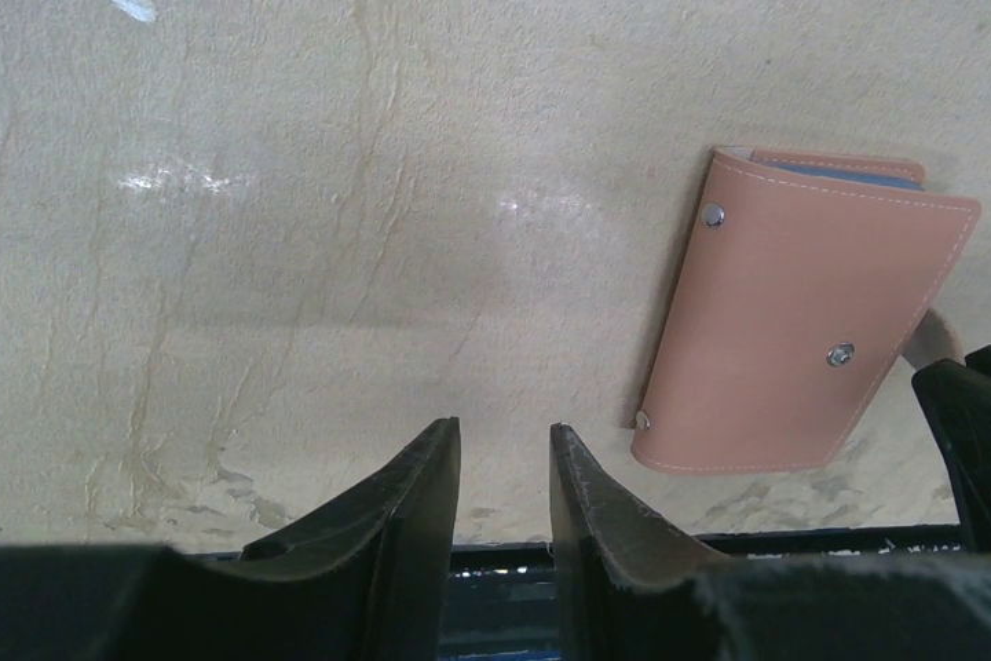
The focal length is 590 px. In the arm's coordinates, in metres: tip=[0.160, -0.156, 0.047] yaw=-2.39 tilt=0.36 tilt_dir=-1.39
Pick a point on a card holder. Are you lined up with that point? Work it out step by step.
Card holder: at (823, 254)
Where the gripper would land: (481, 347)
Error right in the image ≈ 0.094 m
Error up in the image ≈ 0.033 m
Image right, in the arm's axes = (cos(yaw), sin(yaw)) = (cos(-2.39), sin(-2.39)) = (-0.731, -0.683)
Image up, in the arm's axes = (-sin(yaw), cos(yaw)) = (0.683, -0.731)
Move = error right · image right + error up · image up = 0.094 · (-0.731, -0.683) + 0.033 · (0.683, -0.731) = (-0.046, -0.088) m
Goal = tip + move = (0.160, -0.156) + (-0.046, -0.088) = (0.114, -0.244) m
Distance to move = √((-0.046)² + (-0.088)²) = 0.099 m
Lined up (within 0.02 m)? 0.099 ≥ 0.02, so no
